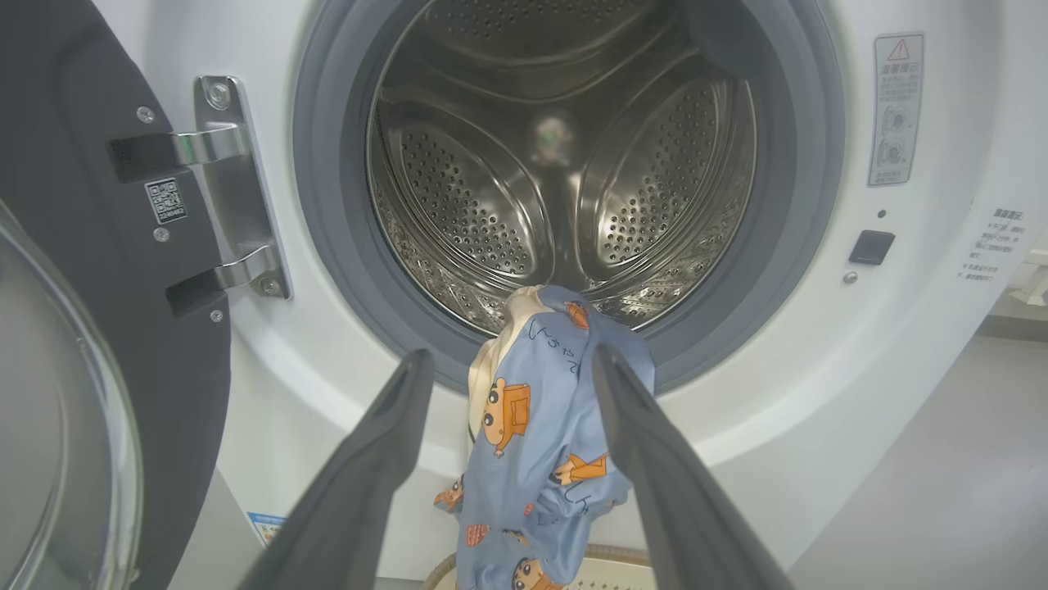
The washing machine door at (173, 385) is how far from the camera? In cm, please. 22.5
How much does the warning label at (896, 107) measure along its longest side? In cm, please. 8.3
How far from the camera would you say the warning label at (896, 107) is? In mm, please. 218
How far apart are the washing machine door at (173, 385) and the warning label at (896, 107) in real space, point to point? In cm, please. 44.3
